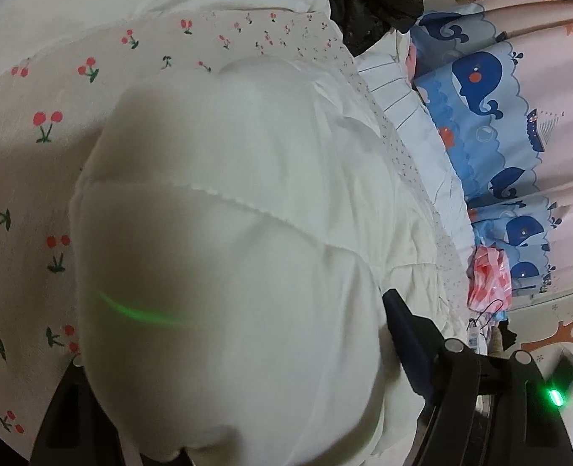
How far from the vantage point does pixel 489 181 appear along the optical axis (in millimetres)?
865

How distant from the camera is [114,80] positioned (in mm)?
84

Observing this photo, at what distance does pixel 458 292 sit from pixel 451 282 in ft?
0.294

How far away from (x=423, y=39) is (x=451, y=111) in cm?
30.7

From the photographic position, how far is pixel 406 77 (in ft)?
2.317

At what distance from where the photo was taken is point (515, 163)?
2.444ft

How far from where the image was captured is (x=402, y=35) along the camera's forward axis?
538 mm

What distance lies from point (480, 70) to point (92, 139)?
3.485ft

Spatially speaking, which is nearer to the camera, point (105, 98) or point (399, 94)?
point (105, 98)

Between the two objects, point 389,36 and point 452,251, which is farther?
point 452,251

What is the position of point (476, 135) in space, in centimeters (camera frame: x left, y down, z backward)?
(-73.8, -38.5, -76.5)

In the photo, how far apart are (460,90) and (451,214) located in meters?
0.474

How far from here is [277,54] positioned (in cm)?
22.0

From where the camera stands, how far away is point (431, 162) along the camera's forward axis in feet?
2.140

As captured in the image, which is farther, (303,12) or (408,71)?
(408,71)

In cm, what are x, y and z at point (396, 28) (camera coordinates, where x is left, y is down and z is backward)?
(-27.0, -52.0, -46.3)

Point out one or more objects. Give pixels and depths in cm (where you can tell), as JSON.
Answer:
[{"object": "cherry-print sheet", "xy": [28, 183]}, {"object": "blue whale-print curtain", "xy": [491, 124], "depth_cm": 70.6}]

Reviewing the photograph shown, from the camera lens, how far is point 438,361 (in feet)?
0.235
